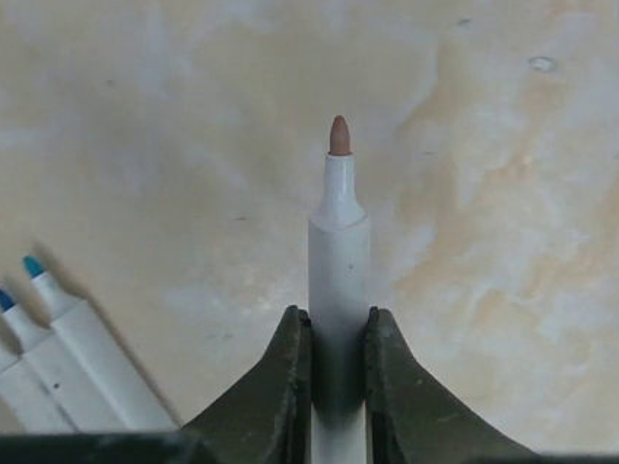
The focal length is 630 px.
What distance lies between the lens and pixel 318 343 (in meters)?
0.129

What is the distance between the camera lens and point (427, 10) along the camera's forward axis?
0.525ft

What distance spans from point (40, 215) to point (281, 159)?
2.93 inches

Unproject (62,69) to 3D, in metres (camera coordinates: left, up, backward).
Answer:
(0.067, 0.044, -0.176)

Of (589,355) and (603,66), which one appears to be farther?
(589,355)

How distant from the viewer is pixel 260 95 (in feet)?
0.563

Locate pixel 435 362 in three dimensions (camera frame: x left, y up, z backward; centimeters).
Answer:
(-3.8, -3.9, -18.8)

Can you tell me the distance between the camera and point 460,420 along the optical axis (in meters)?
0.081

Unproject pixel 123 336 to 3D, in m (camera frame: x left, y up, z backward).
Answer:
(0.058, -0.033, -0.198)

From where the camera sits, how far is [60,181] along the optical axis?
0.610 ft

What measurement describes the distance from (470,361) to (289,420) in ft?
0.379

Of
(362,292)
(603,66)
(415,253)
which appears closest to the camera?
(362,292)

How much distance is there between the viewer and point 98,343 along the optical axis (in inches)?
7.51

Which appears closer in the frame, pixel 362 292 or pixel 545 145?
pixel 362 292

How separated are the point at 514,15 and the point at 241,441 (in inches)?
5.09

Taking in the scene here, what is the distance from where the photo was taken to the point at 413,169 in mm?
172

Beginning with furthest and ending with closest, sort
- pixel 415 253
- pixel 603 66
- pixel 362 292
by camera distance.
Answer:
1. pixel 415 253
2. pixel 603 66
3. pixel 362 292

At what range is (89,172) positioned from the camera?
0.604ft

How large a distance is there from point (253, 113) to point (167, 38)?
1.17 inches

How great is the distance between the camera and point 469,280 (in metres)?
0.179

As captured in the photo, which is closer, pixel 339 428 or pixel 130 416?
pixel 339 428

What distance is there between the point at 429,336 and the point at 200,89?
0.096 metres

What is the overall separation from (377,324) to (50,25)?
12.0 centimetres
